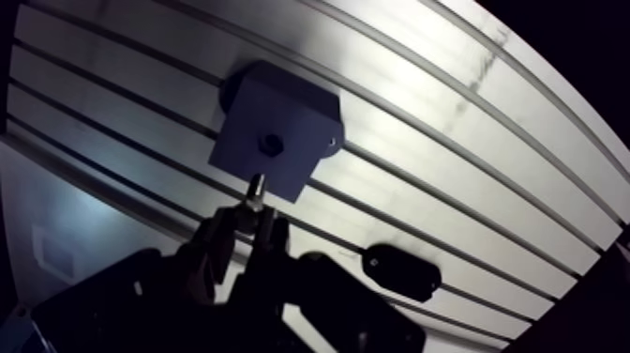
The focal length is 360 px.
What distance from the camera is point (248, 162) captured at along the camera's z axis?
0.26m

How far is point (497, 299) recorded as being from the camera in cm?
41.9

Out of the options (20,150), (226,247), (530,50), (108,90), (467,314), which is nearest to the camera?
(226,247)

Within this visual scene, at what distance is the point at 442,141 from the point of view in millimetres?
325

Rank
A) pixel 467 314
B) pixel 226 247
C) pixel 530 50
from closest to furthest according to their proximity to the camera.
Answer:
1. pixel 226 247
2. pixel 530 50
3. pixel 467 314

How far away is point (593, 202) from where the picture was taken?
1.109ft

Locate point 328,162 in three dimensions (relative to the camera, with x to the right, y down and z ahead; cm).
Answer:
(1.6, -2.2, 33.6)

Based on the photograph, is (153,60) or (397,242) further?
(397,242)

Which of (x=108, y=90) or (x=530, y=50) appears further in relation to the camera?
(x=108, y=90)

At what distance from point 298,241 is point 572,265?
37.2 cm

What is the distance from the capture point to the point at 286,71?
0.953 feet

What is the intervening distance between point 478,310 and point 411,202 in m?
0.21

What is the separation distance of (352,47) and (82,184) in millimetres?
332

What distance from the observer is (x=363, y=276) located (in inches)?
15.98

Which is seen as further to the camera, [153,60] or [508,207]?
[508,207]

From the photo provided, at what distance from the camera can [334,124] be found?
0.25 metres

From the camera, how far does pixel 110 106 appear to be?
12.56 inches

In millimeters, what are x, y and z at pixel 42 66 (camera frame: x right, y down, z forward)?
(-295, -132, 296)

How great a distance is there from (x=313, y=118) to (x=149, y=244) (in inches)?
10.35

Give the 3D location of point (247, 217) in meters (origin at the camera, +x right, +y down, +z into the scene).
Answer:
(-0.032, 0.015, 0.177)

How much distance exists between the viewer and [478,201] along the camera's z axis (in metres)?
0.35

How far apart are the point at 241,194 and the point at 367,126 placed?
0.15 meters

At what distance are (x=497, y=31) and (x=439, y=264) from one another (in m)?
0.26
